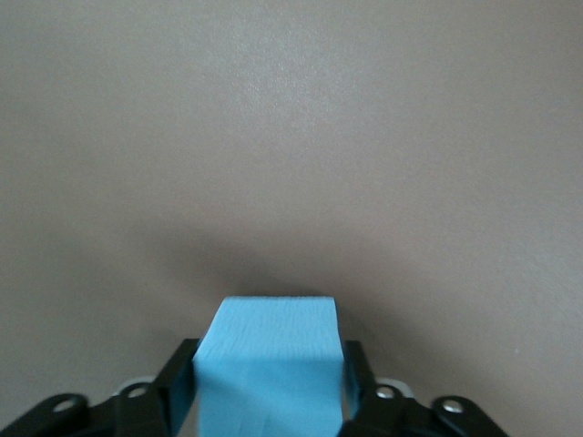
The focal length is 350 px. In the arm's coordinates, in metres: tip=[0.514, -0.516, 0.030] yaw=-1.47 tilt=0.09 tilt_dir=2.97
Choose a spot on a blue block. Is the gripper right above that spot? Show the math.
Blue block: pixel (271, 332)
Going straight down, the gripper lands at: (272, 355)
Gap right in the picture ≈ 0.001 m
Gap up in the picture ≈ 0.017 m
Picture right, in the arm's axes = (cos(yaw), sin(yaw)) = (cos(-1.47), sin(-1.47)) = (0.101, -0.995)
Picture up, in the arm's axes = (-sin(yaw), cos(yaw)) = (0.995, 0.101)
Move = gap right × picture right + gap up × picture up = 0.001 × (0.101, -0.995) + 0.017 × (0.995, 0.101) = (0.017, 0.001) m
Target = tip + move = (0.514, -0.516) + (0.017, 0.001) = (0.531, -0.515) m
Length of the move = √(0.017² + 0.001²) = 0.017 m
Lined up (within 0.02 m)? 0.017 < 0.02, so yes
